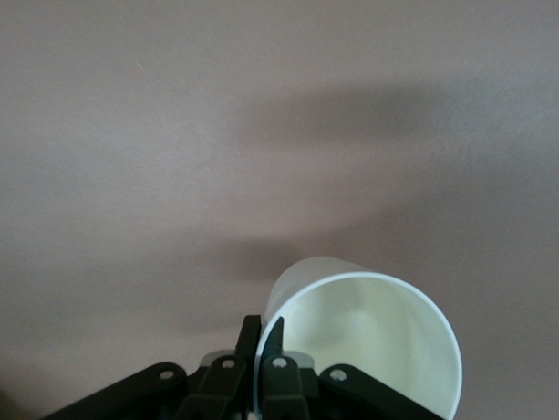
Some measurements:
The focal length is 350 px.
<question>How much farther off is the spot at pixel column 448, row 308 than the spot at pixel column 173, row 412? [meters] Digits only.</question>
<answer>0.145</answer>
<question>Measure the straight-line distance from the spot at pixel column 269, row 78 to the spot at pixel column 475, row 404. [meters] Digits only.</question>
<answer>0.287</answer>
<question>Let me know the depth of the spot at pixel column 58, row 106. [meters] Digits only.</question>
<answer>0.227</answer>
